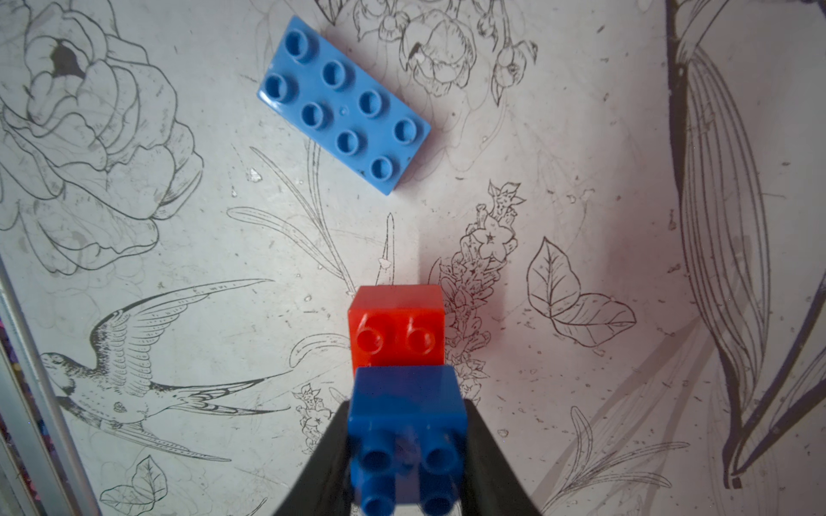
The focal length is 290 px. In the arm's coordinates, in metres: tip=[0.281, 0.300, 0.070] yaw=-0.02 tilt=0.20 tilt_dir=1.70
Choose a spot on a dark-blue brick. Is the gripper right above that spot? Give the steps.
Dark-blue brick: at (406, 411)
Spot straight below the gripper: (407, 418)
Error right in the picture ≈ 0.000 m
Error up in the picture ≈ 0.016 m
Picture right, in the arm's axes = (cos(yaw), sin(yaw)) = (cos(-0.02), sin(-0.02)) = (1.000, -0.020)
Picture up, in the arm's axes = (-sin(yaw), cos(yaw)) = (0.020, 1.000)
Move = error right * picture right + error up * picture up = 0.000 * (1.000, -0.020) + 0.016 * (0.020, 1.000) = (0.000, 0.016) m
Goal = tip + move = (0.281, 0.300) + (0.000, 0.016) = (0.281, 0.316) m
Length of the move = sqrt(0.000^2 + 0.016^2) = 0.016 m
Lined up (within 0.02 m)? 0.016 < 0.02, so yes
